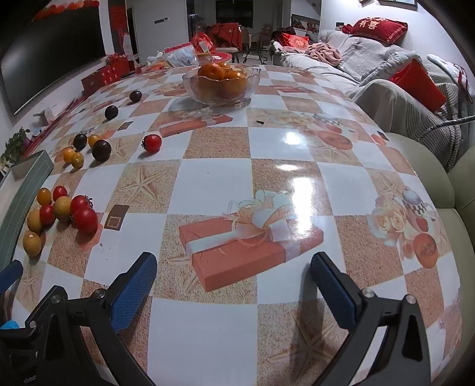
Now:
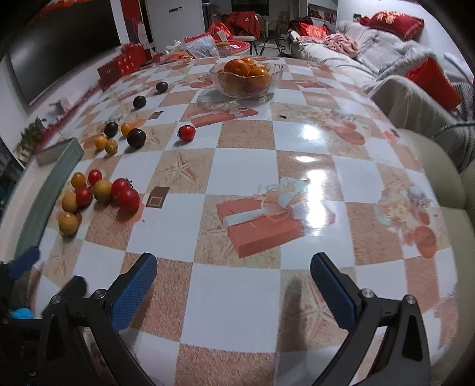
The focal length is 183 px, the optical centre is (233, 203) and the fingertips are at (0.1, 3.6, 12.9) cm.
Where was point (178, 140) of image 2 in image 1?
[143, 152]
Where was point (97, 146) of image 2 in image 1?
[65, 159]
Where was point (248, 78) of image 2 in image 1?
[222, 82]
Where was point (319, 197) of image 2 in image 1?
[304, 212]
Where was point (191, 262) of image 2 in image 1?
[150, 296]
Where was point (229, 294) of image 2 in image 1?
[196, 335]
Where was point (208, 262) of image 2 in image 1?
[170, 297]
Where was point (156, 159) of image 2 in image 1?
[119, 173]
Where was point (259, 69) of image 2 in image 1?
[235, 73]
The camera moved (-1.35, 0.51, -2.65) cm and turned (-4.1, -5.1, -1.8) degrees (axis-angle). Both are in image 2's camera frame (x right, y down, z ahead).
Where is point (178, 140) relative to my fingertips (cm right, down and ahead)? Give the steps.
In image 1: (143, 152)
Lens distortion: too large to triangulate
Depth ≈ 21.1 cm
Right of the camera ≈ -6.8 cm
Down from the camera ≈ -7.8 cm
Offset = (right, down, depth) − fingertips = (-6.8, -7.8, 21.1) − (0.1, 3.6, 12.9) = (-6.9, -11.4, 8.2) cm
Would closing now pinch that exact spot? no
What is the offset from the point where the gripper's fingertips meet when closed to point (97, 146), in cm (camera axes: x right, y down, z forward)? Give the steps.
In image 1: (65, 159)
Lens distortion: too large to triangulate
Depth ≈ 21.7 cm
Right of the camera ≈ -21.1 cm
Down from the camera ≈ -8.9 cm
Offset = (right, down, depth) − fingertips = (-21.1, -8.9, 21.7) − (0.1, 3.6, 12.9) = (-21.2, -12.5, 8.8) cm
Would closing now pinch that exact spot? no
